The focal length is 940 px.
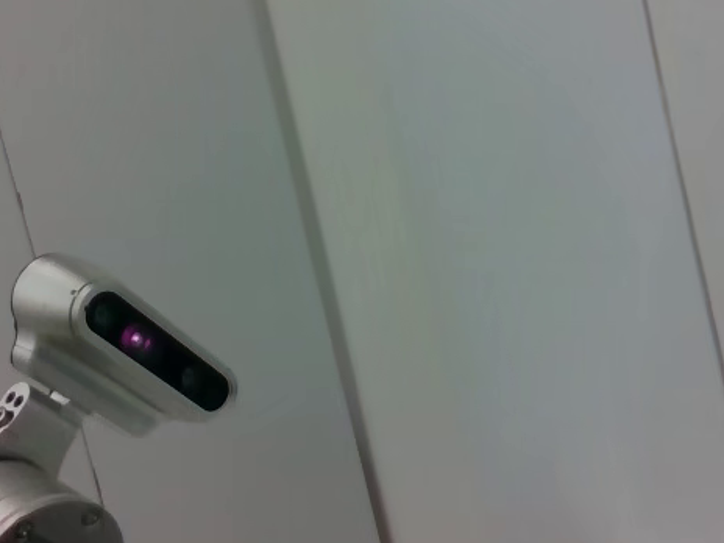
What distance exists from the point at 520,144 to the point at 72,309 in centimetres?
36.6

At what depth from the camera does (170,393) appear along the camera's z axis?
0.386 meters

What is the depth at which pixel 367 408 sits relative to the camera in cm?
121.1

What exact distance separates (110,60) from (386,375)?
1.862 ft

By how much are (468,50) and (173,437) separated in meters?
0.824

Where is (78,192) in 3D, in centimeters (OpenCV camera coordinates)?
(-37.9, -10.6, 127.1)

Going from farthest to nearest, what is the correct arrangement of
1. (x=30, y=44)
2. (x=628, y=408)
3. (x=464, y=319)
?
1. (x=30, y=44)
2. (x=464, y=319)
3. (x=628, y=408)

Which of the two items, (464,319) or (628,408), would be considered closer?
(628,408)

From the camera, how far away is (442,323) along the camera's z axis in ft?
2.855

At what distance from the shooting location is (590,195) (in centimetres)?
57.4

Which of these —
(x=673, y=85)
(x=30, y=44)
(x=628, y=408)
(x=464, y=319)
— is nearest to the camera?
(x=673, y=85)

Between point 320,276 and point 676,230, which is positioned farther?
point 320,276

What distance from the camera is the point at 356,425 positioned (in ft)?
4.255

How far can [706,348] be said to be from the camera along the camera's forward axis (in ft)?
1.680

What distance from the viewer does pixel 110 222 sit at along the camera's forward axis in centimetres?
127.8

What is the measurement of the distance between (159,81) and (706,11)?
944mm

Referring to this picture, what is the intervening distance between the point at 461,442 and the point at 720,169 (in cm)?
50.0

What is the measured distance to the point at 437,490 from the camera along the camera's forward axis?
101.3cm

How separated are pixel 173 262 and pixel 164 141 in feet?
0.542

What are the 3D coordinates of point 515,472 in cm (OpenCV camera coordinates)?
(13.0, 17.0, 80.1)

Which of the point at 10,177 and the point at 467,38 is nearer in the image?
the point at 467,38

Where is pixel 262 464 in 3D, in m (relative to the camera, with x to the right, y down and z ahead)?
(-0.139, 0.271, 1.331)

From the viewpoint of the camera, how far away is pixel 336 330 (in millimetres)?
1268
